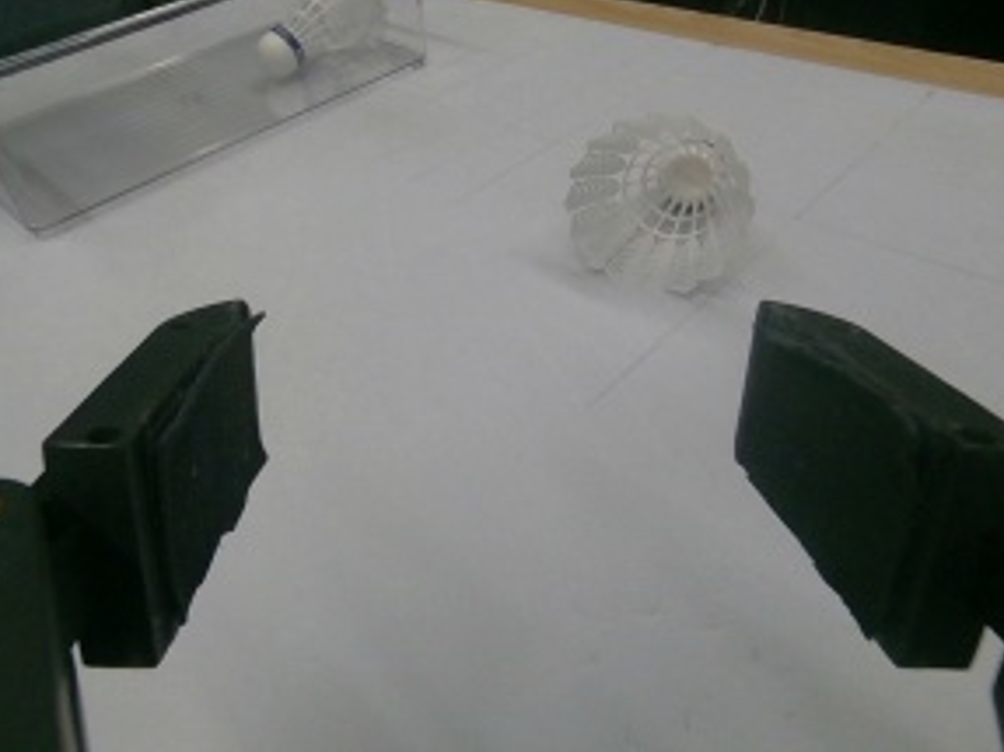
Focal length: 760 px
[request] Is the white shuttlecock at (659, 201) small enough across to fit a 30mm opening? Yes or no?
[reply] no
